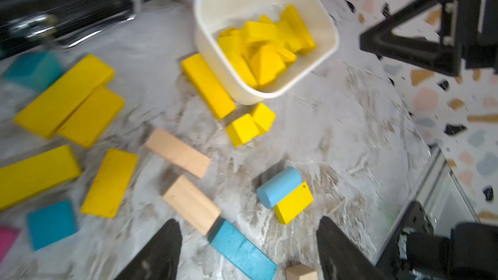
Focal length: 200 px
Prompt: If a tracker's offset is estimated x minus true x (rightward positive), and it put the estimate on the yellow bar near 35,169 when the truth was the light blue cylinder near 286,181, is the offset positive or negative?
Response: negative

Prompt: If the right side of the image is trimmed away right up to the gripper, is the yellow bar removed?
Response: no

Prompt: If they were matching objects, which would take up more pixels in this wrist-camera shot, the yellow bar or the light blue cylinder near 286,181?
Response: the yellow bar

Prompt: Does reaching the light blue cylinder near 286,181 with the camera take a longer move than reaching the yellow bar?
Response: yes

